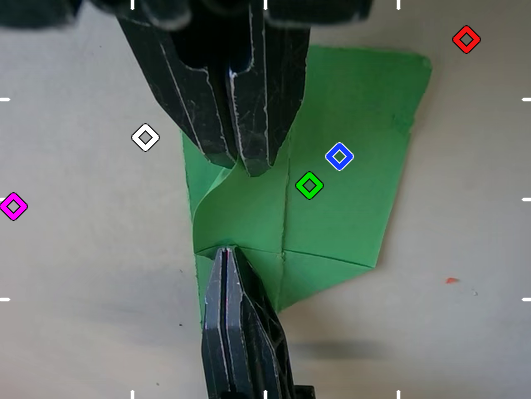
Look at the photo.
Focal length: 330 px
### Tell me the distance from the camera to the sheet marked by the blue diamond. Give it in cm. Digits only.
10.6

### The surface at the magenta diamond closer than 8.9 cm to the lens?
no

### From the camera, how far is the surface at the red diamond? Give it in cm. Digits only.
8.4

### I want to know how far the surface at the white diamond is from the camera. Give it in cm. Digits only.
11.6

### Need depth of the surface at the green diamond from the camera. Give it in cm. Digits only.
11.3

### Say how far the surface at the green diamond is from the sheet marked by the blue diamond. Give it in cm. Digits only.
1.5

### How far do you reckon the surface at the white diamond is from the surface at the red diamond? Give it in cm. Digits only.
10.3

